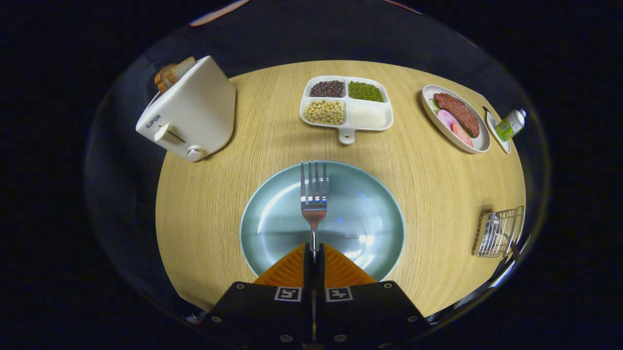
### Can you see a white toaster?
yes

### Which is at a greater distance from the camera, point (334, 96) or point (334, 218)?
The farther one is point (334, 96).

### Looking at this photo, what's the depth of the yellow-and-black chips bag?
The camera can't see the yellow-and-black chips bag from here.

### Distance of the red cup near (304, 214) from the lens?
No red cup in view, so I can't say.

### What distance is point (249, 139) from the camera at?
The camera is 10 inches from point (249, 139).

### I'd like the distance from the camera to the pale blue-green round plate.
Roughly 8 inches.

